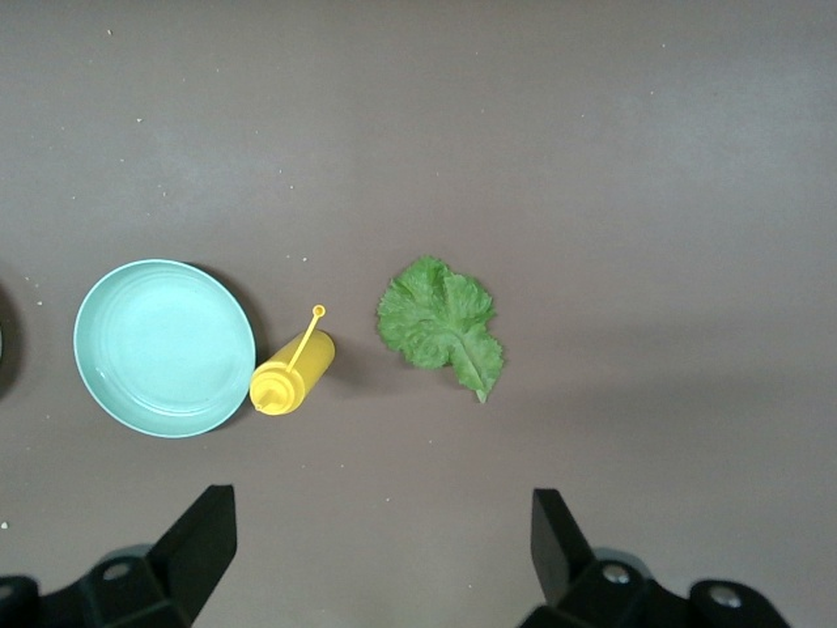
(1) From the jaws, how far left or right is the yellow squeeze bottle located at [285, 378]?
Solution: Left: 9.8 centimetres
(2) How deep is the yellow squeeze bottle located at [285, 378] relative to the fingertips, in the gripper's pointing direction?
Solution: 25.0 centimetres
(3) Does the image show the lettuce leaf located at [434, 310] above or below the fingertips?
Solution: Above
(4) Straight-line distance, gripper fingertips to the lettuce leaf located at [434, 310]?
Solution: 38.6 centimetres
